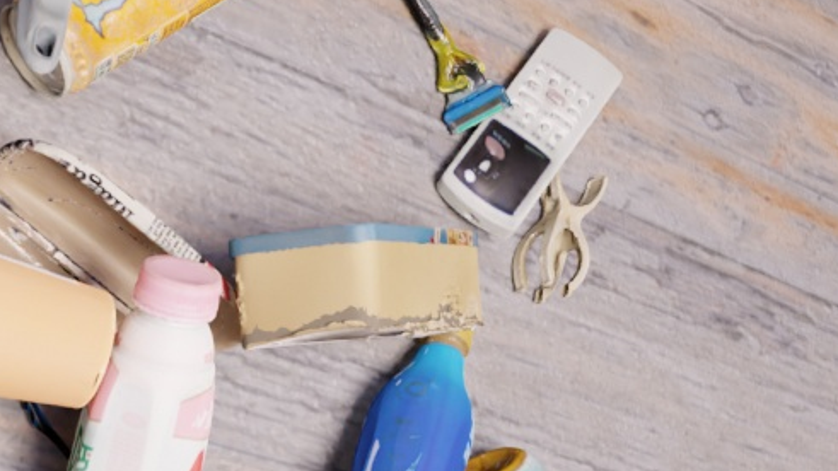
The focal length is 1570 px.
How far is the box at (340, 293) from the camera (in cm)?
84.7
